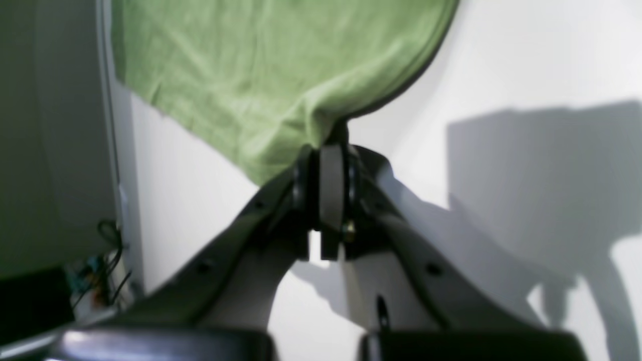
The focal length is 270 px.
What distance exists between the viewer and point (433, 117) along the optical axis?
9.9 centimetres

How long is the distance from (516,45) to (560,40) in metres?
0.010

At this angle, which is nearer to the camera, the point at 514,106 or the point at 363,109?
the point at 514,106

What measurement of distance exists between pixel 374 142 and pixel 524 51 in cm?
5.7

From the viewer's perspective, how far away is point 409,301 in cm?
6.1

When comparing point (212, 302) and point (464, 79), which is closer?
point (212, 302)

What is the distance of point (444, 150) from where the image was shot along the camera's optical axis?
0.100 m

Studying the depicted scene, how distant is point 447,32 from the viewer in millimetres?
90

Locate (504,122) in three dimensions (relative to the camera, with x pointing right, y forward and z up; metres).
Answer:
(0.056, 0.086, 0.019)

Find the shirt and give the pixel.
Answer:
[262, 64]

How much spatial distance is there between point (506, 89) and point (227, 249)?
0.093m

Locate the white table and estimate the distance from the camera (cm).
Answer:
(526, 60), 7.9 cm

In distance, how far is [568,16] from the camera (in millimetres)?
71

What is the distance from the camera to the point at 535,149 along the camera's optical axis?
0.082 metres

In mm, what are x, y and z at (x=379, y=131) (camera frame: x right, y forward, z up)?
(22, 113, 22)

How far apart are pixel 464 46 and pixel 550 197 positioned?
54 mm

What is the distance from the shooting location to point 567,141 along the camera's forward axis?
7.7cm

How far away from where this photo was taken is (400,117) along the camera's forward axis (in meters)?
0.107

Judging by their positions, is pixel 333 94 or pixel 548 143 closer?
pixel 548 143
